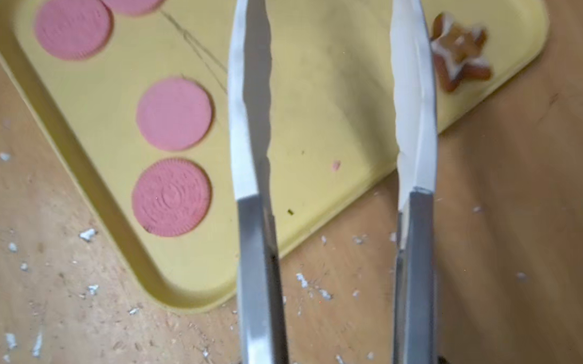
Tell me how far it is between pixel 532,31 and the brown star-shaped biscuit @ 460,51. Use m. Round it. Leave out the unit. 0.07
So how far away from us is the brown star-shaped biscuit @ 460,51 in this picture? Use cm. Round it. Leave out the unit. 22
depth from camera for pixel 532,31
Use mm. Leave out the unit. 234
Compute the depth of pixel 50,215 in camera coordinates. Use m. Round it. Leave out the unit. 0.22
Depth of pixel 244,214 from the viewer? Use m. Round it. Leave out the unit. 0.08
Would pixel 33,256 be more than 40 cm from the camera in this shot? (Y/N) N
